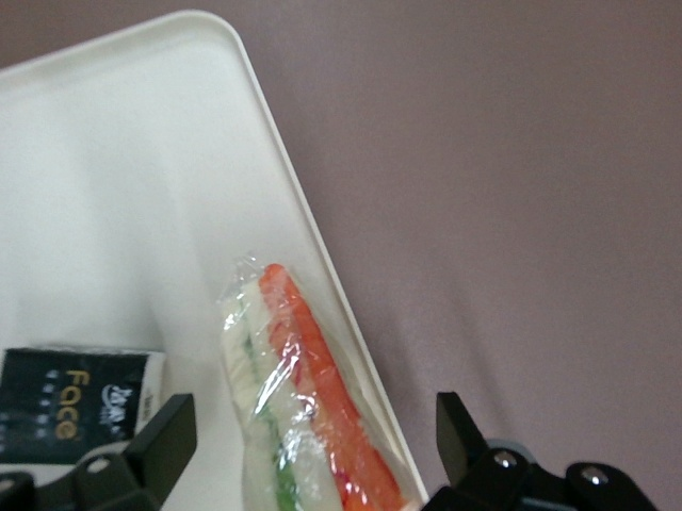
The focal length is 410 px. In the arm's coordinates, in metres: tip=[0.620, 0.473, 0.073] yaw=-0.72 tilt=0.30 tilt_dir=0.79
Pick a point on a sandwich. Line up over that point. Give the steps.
Sandwich: at (304, 410)
Spot straight below the gripper: (325, 380)
Error right in the image ≈ -0.011 m
Error up in the image ≈ -0.013 m
Image right, in the arm's axes = (cos(yaw), sin(yaw)) = (cos(-0.72), sin(-0.72)) = (0.752, -0.659)
Image up, in the arm's axes = (-sin(yaw), cos(yaw)) = (0.659, 0.752)
Move = error right · image right + error up · image up = -0.011 · (0.752, -0.659) + (-0.013) · (0.659, 0.752) = (-0.017, -0.003) m
Goal = tip + move = (0.620, 0.473) + (-0.017, -0.003) = (0.603, 0.470) m
Length of the move = √((-0.017)² + (-0.003)²) = 0.017 m
Lined up before the move (within 0.02 m)? 0.017 < 0.02, so yes
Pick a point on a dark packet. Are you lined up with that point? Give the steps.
Dark packet: at (75, 405)
Spot straight below the gripper: (325, 380)
Error right in the image ≈ -0.122 m
Error up in the image ≈ -0.009 m
Image right, in the arm's axes = (cos(yaw), sin(yaw)) = (cos(-0.72), sin(-0.72)) = (0.752, -0.659)
Image up, in the arm's axes = (-sin(yaw), cos(yaw)) = (0.659, 0.752)
Move = error right · image right + error up · image up = -0.122 · (0.752, -0.659) + (-0.009) · (0.659, 0.752) = (-0.098, 0.074) m
Goal = tip + move = (0.620, 0.473) + (-0.098, 0.074) = (0.522, 0.547) m
Length of the move = √((-0.098)² + 0.074²) = 0.123 m
Lined up (within 0.02 m)? 0.123 ≥ 0.02, so no
